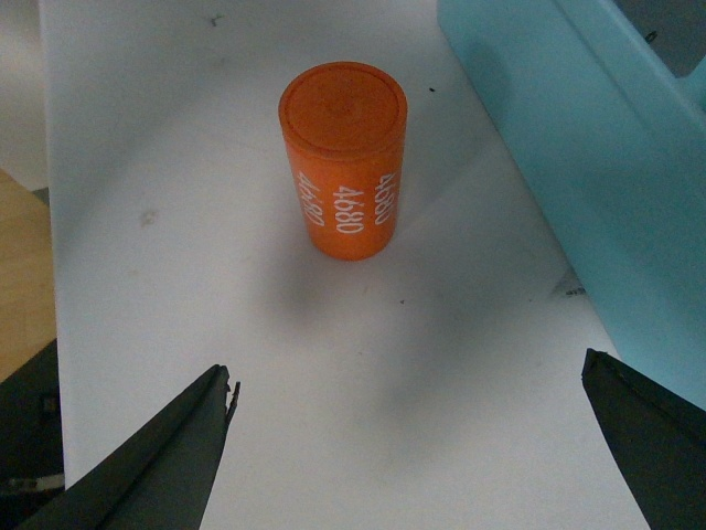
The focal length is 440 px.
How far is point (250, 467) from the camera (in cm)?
17.9
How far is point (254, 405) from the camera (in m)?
0.19
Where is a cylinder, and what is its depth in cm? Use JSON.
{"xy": [343, 158], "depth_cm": 14.8}
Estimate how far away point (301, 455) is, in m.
0.18
